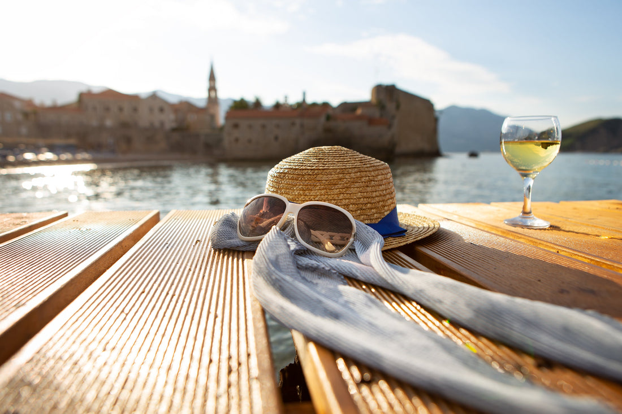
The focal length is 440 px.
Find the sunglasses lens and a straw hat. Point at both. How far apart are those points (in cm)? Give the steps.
Sunglasses lens: at (324, 228), depth: about 54.3 cm
Straw hat: at (346, 188), depth: about 59.5 cm
Gap in the image plane: about 6.0 cm
Depth gap = 59.5 - 54.3 = 5.2 cm
Total distance = sqrt(gap in the image plane^2 + depth gap^2) = sqrt(6.0^2 + 5.2^2) = 7.9 cm
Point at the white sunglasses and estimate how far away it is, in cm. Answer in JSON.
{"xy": [307, 222], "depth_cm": 55.1}
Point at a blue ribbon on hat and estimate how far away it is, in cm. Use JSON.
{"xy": [389, 226], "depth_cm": 60.5}
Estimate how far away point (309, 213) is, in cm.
55.3
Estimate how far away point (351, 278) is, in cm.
44.5
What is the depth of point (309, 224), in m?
0.550
